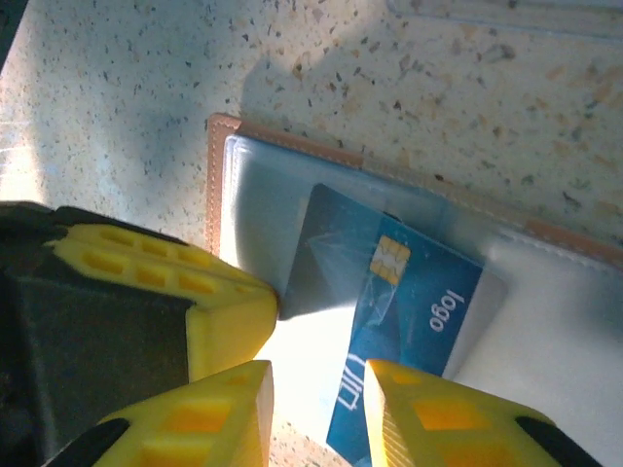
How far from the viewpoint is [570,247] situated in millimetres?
78

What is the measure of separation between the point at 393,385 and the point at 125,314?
0.059m

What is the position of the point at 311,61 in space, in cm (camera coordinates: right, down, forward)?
(-0.1, -4.9, 10.5)

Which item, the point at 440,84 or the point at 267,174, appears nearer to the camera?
the point at 440,84

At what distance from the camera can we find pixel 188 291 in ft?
0.322

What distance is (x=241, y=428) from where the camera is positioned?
6.1 centimetres

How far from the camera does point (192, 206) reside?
15.9cm

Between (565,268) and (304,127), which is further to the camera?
(304,127)

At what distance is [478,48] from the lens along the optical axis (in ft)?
0.261

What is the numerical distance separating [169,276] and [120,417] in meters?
0.043

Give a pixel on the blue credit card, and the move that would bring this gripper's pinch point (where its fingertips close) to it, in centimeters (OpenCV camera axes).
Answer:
(408, 302), offset (2.4, -1.7, 0.8)

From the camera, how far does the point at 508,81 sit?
0.078 metres

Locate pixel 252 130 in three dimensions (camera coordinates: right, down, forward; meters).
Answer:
(-0.020, -0.035, 0.126)

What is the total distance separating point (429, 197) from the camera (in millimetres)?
92

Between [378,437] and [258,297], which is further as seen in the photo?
[258,297]

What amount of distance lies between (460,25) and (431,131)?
0.023 metres

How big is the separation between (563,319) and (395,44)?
0.236 feet

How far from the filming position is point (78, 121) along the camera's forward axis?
203 mm
